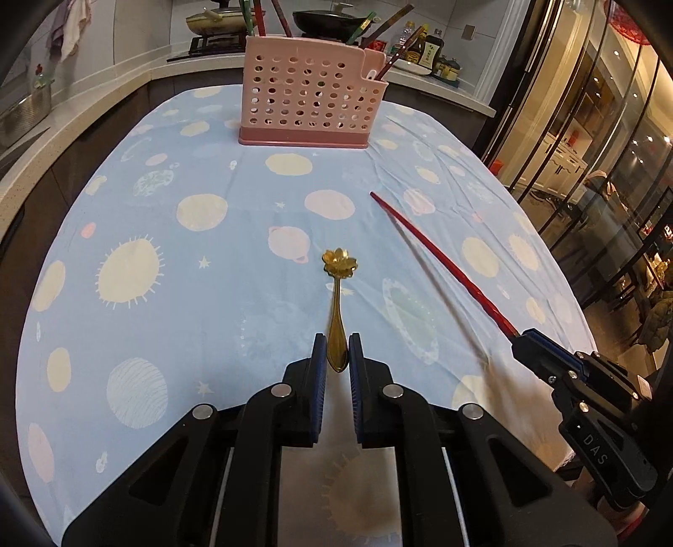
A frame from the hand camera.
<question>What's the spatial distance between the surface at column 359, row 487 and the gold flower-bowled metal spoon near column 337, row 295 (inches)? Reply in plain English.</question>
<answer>A straight line from the surface at column 359, row 487 to the gold flower-bowled metal spoon near column 337, row 295 would be 5.2 inches long.</answer>
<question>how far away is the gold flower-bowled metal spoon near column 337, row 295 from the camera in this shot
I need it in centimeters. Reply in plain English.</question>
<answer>Relative to the camera, the gold flower-bowled metal spoon near column 337, row 295 sits at a depth of 18.5 centimeters.</answer>
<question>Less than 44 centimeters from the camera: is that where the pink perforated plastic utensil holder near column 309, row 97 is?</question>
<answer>yes</answer>
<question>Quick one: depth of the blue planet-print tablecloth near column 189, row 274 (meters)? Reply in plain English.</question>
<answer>Looking through the camera, the blue planet-print tablecloth near column 189, row 274 is about 0.169 meters away.</answer>
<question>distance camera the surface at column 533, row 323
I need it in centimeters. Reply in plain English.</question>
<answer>Measured from the camera, the surface at column 533, row 323 is 21.3 centimeters away.</answer>
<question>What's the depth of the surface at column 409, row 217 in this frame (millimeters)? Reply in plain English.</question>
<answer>The camera is separated from the surface at column 409, row 217 by 260 millimeters.</answer>
